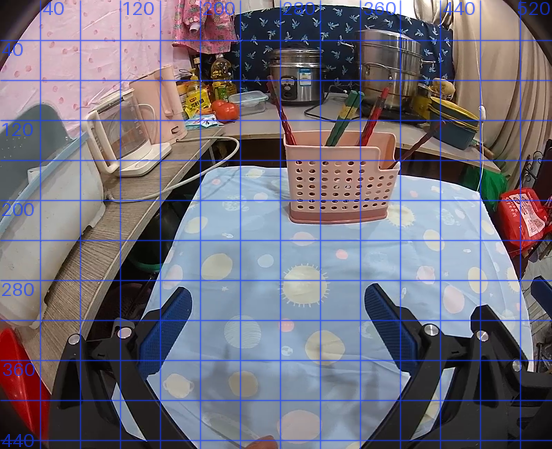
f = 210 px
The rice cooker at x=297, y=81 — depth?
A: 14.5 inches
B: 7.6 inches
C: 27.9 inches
C
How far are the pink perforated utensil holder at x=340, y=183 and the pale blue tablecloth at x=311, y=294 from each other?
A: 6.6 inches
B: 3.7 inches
A
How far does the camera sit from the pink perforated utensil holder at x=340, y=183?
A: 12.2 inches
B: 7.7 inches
A
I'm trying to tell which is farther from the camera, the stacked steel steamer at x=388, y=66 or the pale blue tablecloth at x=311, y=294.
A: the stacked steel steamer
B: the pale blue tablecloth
A
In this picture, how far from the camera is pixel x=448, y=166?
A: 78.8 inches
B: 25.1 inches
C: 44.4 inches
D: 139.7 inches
B
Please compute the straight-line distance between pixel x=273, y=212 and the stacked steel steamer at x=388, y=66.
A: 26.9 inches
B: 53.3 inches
A
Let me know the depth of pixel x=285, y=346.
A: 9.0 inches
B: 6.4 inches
A
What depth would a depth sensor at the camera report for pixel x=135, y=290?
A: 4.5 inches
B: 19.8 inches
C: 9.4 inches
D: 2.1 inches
B
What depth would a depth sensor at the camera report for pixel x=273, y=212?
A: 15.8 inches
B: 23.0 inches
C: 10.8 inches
A
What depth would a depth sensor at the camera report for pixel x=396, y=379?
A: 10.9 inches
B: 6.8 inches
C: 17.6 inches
B
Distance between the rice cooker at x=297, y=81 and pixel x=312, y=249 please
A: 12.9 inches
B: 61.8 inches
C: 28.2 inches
C
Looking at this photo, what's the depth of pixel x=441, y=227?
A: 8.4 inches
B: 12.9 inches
B
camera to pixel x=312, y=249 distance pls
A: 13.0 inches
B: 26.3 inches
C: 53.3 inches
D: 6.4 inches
A
